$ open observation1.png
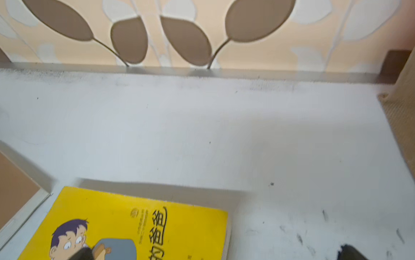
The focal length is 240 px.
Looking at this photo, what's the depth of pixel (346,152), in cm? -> 30.4 centimeters
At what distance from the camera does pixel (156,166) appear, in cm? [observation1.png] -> 33.3 centimeters
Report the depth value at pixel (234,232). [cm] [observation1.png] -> 27.2 centimeters
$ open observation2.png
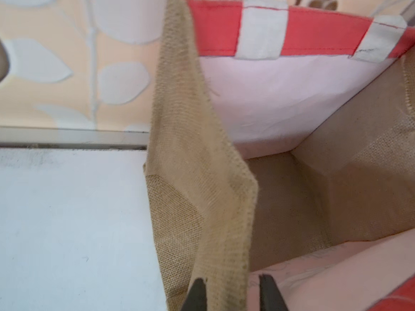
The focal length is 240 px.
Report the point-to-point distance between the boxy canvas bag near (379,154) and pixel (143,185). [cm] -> 28.6 centimeters
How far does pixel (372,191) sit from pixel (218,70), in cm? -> 22.9 centimeters
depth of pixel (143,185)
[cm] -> 32.5 centimeters
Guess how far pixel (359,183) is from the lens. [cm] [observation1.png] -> 28.1 centimeters
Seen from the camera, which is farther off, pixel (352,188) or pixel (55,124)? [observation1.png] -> pixel (55,124)
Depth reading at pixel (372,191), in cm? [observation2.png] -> 26.6 centimeters
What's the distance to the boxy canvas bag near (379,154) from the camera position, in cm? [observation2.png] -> 24.8 centimeters
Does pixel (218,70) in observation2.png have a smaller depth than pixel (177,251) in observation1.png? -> yes
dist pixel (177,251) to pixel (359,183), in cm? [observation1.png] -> 21.8 centimeters
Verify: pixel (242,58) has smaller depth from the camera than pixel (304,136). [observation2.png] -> yes
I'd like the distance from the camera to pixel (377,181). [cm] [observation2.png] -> 25.6 centimeters
